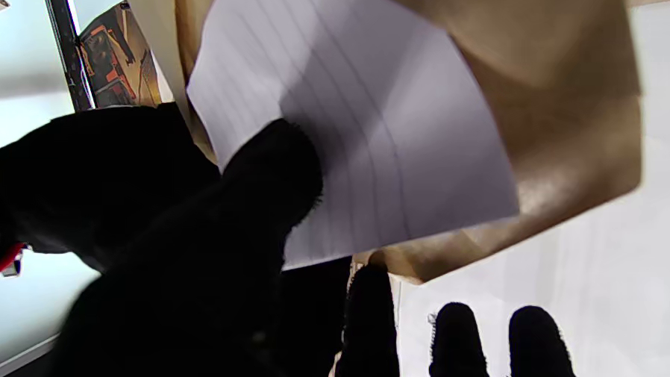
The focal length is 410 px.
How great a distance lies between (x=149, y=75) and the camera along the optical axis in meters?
2.371

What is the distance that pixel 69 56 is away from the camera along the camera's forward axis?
9.673 ft

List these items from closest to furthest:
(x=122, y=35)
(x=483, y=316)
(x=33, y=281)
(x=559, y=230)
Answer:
(x=559, y=230) < (x=483, y=316) < (x=122, y=35) < (x=33, y=281)

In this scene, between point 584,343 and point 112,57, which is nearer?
point 584,343

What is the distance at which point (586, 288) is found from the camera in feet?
1.385

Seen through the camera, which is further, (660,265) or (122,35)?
(122,35)

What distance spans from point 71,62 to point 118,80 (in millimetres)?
601

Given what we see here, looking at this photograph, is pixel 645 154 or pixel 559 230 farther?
pixel 559 230

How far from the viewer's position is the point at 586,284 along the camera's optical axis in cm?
42.2

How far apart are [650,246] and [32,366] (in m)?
3.842

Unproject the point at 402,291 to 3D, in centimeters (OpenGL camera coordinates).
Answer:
(11.0, -16.5, -64.5)

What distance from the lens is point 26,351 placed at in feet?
10.189

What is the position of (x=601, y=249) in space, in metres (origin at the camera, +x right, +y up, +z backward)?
(0.283, -0.065, -0.404)

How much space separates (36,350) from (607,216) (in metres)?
3.850

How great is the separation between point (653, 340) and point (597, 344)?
5.7cm

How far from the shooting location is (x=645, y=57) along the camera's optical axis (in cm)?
34.8

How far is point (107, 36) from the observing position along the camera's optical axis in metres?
2.611

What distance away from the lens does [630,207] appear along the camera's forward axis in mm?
378

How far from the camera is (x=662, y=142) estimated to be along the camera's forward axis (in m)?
0.349

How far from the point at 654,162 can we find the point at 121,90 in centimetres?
283.5

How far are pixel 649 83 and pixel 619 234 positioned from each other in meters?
0.149

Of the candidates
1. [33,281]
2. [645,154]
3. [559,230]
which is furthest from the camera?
[33,281]

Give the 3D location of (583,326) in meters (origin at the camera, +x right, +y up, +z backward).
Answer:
(0.281, -0.156, -0.431)
